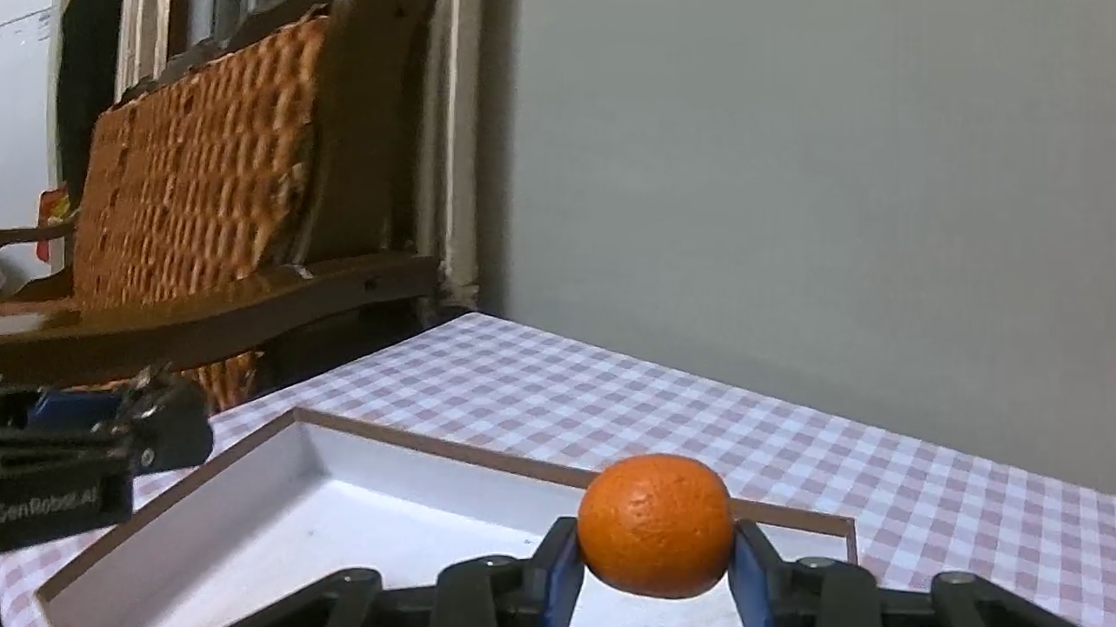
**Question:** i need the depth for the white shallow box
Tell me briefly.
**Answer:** Around 354 mm.

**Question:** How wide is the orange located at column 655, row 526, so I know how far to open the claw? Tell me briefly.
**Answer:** Looks like 33 mm.

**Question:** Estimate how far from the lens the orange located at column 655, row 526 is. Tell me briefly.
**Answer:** Somewhere near 131 mm.

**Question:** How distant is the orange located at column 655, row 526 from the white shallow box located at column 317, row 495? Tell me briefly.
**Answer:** Just about 306 mm.

